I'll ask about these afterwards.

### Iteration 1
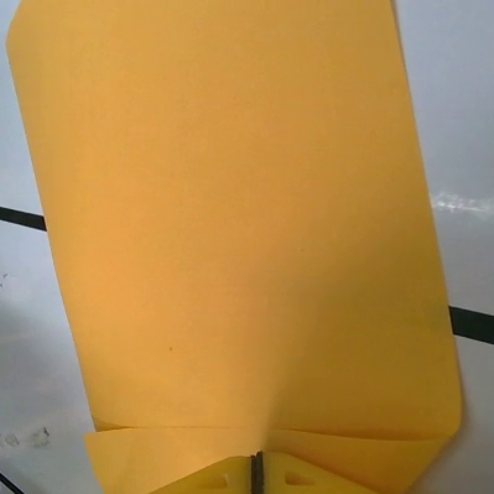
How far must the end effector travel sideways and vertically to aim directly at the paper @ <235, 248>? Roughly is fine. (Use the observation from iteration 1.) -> 0 cm to the left and 4 cm up.

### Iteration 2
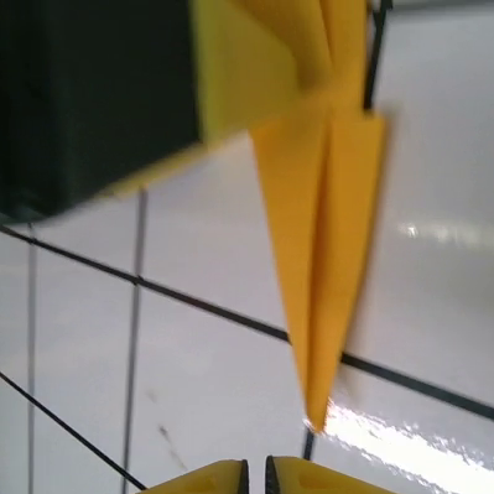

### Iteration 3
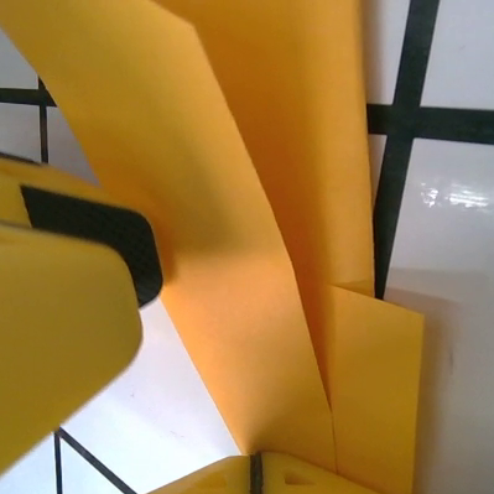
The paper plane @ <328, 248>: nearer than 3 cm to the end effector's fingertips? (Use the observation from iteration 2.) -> Nope.
